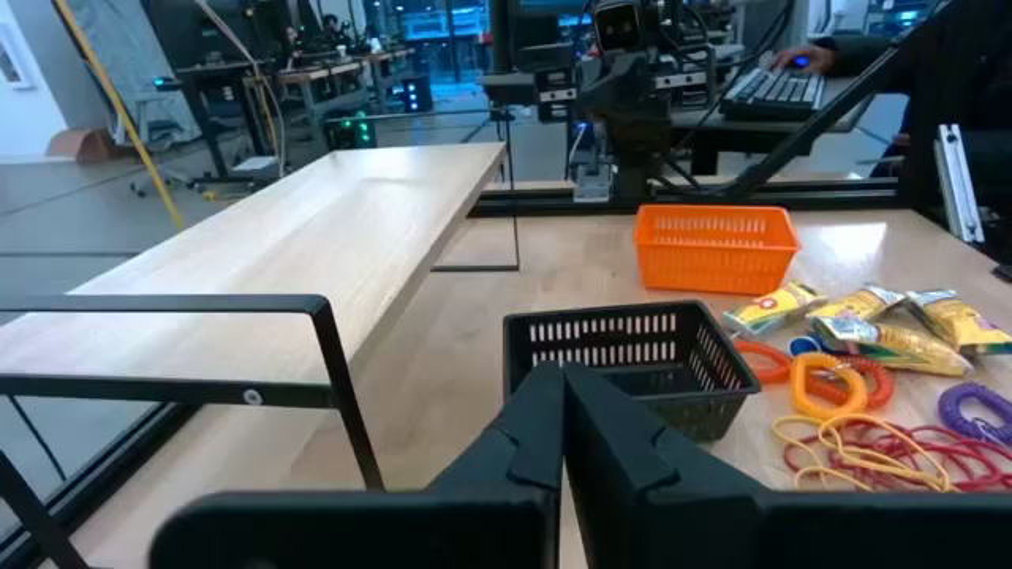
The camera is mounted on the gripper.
A scanner reads this picture one horizontal line at a time, beginning with the top line. Which of the purple coil or the yellow packet at (943,313) does it reach first? Answer: the yellow packet
The yellow packet at (943,313) would fall on which page of a book spread, right or left, if the image is printed mirrored? Answer: left
Pulling the yellow packet at (943,313) to centre it in the picture: is the leading edge its right or left side? Answer: left
